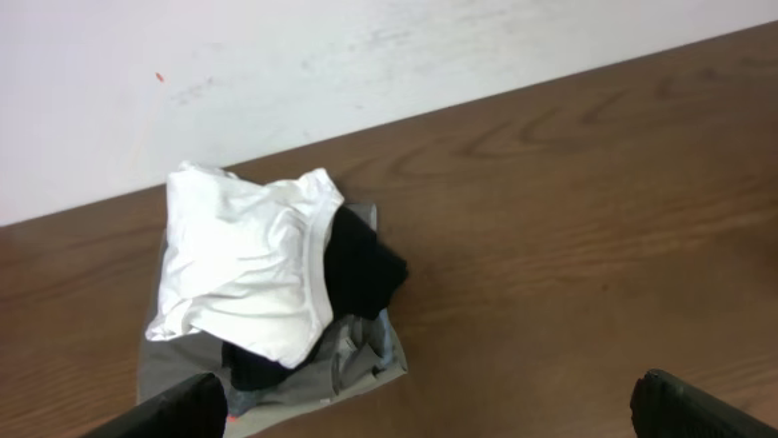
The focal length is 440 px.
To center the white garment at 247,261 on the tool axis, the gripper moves 7.2 in to the left and 5.4 in down.
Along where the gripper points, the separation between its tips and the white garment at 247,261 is 12.2 in.
